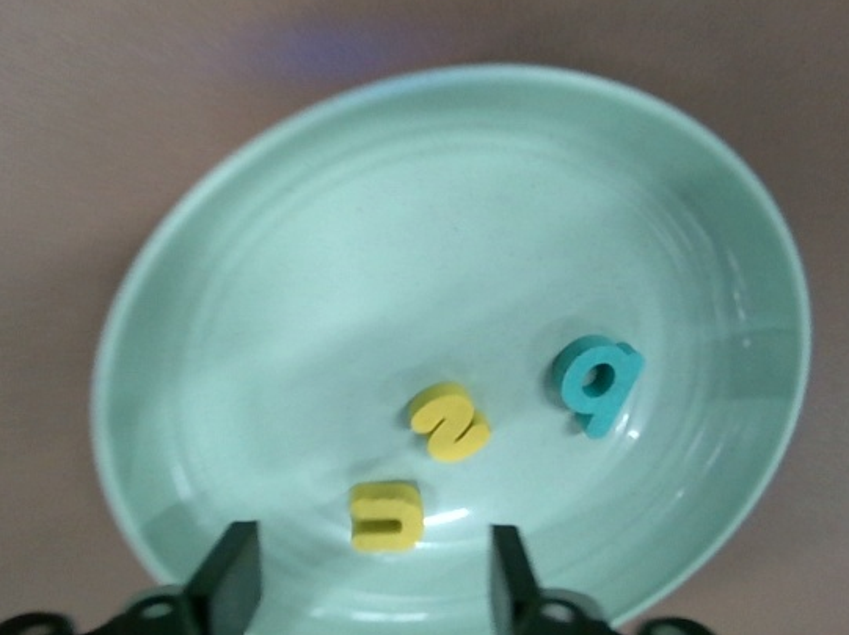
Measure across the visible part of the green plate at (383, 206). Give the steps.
Physical size ≈ 18.9 cm
Opposite edges: (105, 493), (796, 248)
Size in pixels = √((796 − 105)² + (493 − 248)²) = 733 px
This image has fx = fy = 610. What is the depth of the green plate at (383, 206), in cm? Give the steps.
Depth = focal length × physical size ÷ size in pixels = 610 × 18.9 ÷ 733 = 15.7 cm
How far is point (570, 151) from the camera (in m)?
0.154
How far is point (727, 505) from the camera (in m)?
0.199
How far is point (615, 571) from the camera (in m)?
0.217
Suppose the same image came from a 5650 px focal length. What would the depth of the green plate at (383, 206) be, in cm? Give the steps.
Depth = focal length × physical size ÷ size in pixels = 5650 × 18.9 ÷ 733 = 145.7 cm
